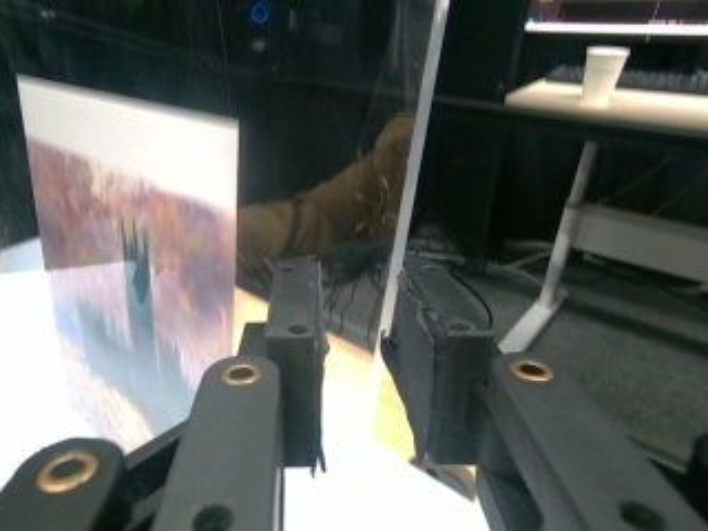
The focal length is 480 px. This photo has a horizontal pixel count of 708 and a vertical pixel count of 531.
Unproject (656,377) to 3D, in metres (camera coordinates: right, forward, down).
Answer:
(0.827, 1.392, 0.308)

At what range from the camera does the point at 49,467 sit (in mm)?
51

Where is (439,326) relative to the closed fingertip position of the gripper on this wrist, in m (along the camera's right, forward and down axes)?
(0.014, -0.034, 0.003)

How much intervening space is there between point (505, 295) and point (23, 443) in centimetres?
159.9

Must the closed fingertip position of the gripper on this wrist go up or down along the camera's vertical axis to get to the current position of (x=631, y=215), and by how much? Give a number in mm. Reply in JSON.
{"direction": "up", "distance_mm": 146}

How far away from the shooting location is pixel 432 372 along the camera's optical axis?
0.261ft

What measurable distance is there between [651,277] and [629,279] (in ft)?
0.221

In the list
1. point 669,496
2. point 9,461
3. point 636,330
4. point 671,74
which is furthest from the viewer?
point 636,330

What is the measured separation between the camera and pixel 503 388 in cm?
6.7

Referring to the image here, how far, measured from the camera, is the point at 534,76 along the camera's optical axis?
138.5cm

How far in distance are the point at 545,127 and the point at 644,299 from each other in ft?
3.738

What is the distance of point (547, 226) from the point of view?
184.5 cm

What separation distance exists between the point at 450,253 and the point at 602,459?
6.210 ft

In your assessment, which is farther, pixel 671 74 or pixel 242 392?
pixel 671 74

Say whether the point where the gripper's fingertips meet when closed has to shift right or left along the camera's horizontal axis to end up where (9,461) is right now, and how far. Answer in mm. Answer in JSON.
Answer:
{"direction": "left", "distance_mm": 232}

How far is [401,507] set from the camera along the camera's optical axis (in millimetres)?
299

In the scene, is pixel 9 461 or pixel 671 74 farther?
pixel 671 74

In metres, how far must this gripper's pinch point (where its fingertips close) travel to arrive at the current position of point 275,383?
0.049

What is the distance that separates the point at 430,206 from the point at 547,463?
192.4cm

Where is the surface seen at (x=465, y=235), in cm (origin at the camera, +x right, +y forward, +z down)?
(40.3, 179.9, -10.9)

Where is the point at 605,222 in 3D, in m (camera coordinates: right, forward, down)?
(0.712, 1.432, -0.123)

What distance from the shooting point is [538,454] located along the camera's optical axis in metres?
0.057

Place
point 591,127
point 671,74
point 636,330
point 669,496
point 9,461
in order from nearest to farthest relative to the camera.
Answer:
point 669,496 → point 9,461 → point 591,127 → point 671,74 → point 636,330

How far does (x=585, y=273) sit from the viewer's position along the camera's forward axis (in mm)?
1873

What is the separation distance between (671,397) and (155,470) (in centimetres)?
156.0

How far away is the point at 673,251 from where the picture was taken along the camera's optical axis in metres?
1.381
